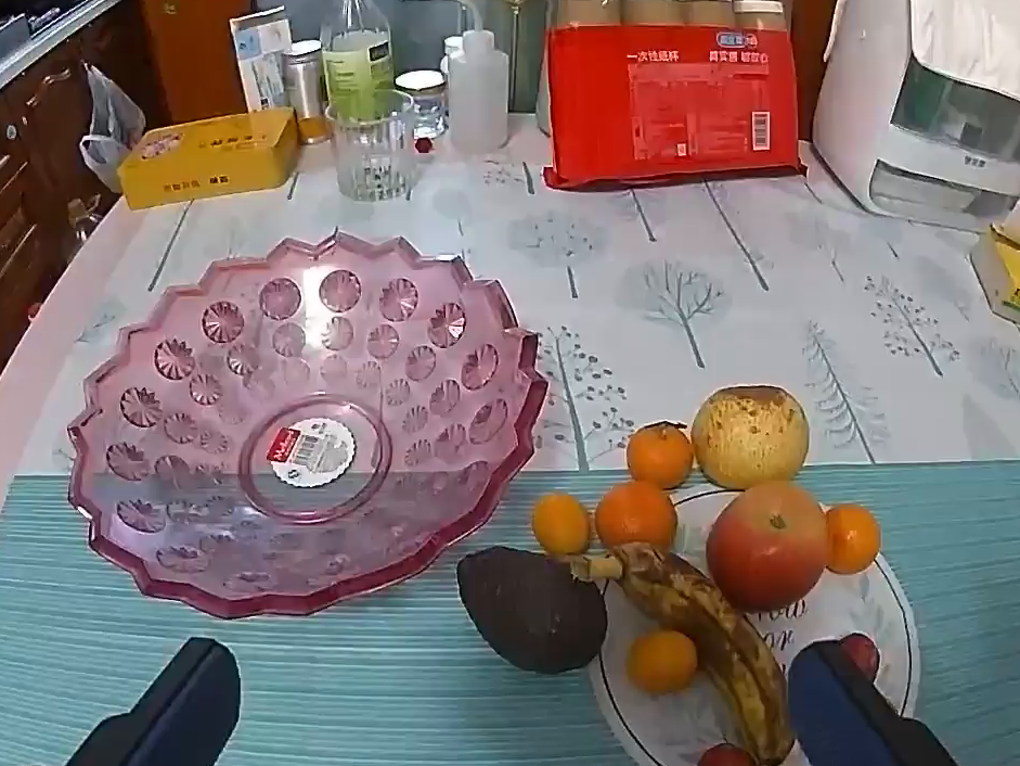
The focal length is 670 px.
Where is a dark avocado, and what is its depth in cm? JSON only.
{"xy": [532, 609], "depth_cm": 29.7}
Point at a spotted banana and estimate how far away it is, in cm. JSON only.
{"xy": [711, 629], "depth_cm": 31.6}
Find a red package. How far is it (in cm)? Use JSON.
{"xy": [668, 103], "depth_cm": 54.8}
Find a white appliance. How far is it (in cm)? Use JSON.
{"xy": [943, 91], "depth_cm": 48.3}
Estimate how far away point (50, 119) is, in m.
1.253
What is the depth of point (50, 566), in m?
0.354
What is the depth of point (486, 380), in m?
0.389
